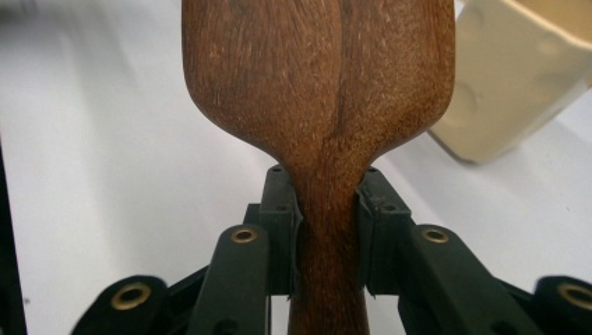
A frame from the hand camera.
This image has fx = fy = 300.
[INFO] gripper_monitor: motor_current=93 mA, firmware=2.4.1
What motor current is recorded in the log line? The recorded motor current is 93 mA.
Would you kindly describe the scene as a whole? A dark gripper with brass-coloured fittings at its joints is closed around the handle of a brown wooden implement with a wide, flat head. Behind it is a plain white surface, and a cream-coloured container with angular sides is partly visible at the upper right.
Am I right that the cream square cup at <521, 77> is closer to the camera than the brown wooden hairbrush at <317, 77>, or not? no
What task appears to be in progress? Gripping a wooden implement by its handle
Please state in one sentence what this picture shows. The picture shows a brown wooden implement with a broad, flat head, its narrow handle between the dark jaws of a gripper, above a white surface.
